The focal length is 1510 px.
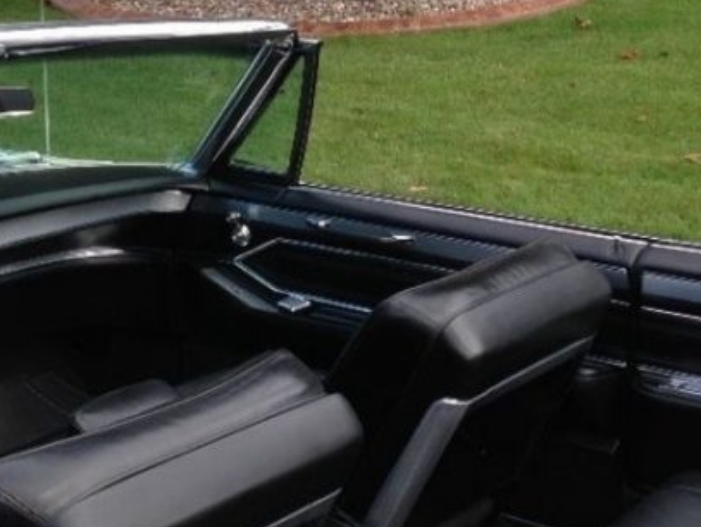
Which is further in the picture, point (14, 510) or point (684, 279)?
point (684, 279)

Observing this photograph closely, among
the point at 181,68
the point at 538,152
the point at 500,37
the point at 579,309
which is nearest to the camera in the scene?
the point at 579,309

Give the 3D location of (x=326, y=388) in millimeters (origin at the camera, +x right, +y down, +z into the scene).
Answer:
(-45, 230, 2779)

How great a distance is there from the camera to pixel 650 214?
6.76 m

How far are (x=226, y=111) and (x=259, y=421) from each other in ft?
6.39

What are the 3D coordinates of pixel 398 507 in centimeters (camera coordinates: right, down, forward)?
(9, 46, 282)

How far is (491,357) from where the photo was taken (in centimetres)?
273

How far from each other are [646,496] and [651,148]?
4.76 meters

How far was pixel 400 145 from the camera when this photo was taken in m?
7.97

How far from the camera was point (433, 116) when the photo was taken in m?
8.51

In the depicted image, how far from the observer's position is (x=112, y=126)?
3936 millimetres

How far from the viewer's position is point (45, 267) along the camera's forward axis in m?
3.96

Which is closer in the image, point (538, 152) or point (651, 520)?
point (651, 520)

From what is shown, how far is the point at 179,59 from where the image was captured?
11.6 ft

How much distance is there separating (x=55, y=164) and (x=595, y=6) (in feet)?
25.1

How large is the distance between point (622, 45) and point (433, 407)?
7.71 metres

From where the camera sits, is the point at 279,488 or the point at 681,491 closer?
the point at 279,488

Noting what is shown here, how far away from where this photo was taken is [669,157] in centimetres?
768

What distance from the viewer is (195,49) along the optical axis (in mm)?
3450

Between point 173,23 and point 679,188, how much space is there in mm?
4400

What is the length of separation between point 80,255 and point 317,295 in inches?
26.1

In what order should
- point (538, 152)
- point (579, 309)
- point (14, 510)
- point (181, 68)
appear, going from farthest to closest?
point (538, 152)
point (181, 68)
point (579, 309)
point (14, 510)

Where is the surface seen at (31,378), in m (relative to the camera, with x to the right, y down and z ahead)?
(-0.87, 0.31, 4.09)
